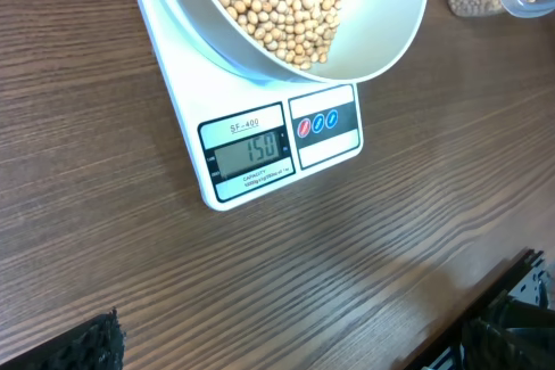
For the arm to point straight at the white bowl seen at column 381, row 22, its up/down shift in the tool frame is 7 centimeters up.
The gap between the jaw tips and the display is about 18 centimeters.
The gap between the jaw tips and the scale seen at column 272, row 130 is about 19 centimeters.
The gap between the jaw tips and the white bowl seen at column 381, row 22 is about 22 centimeters.
